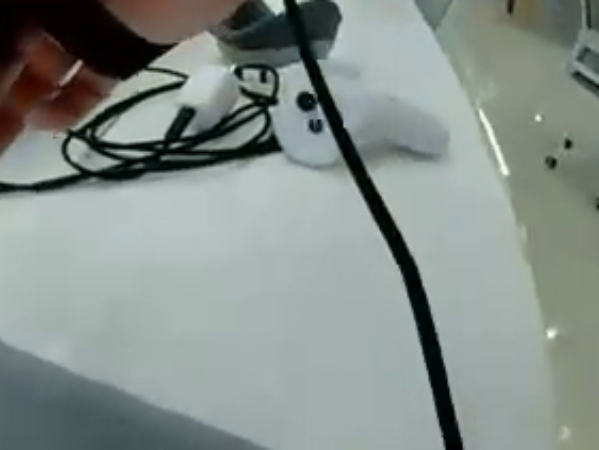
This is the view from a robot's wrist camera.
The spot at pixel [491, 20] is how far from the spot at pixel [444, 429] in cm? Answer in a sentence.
As the crow flies, the spot at pixel [444, 429] to the spot at pixel [491, 20] is 577.0 cm.
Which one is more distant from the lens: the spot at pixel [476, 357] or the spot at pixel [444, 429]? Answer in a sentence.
Comparing how far the spot at pixel [476, 357] and the spot at pixel [444, 429] are from the camera, the farther is the spot at pixel [476, 357].
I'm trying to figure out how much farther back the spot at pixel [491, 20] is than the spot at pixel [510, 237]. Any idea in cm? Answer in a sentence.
Measured from the camera, the spot at pixel [491, 20] sits behind the spot at pixel [510, 237] by 449.0 cm.
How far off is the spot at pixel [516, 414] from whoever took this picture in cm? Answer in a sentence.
In this image, the depth of the spot at pixel [516, 414] is roughly 18.1 cm.
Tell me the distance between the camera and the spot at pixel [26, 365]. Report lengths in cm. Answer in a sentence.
The estimated depth of the spot at pixel [26, 365] from the camera is 18.3 cm.
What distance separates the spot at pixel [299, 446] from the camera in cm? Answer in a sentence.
Seen from the camera, the spot at pixel [299, 446] lies at a depth of 16.7 cm.
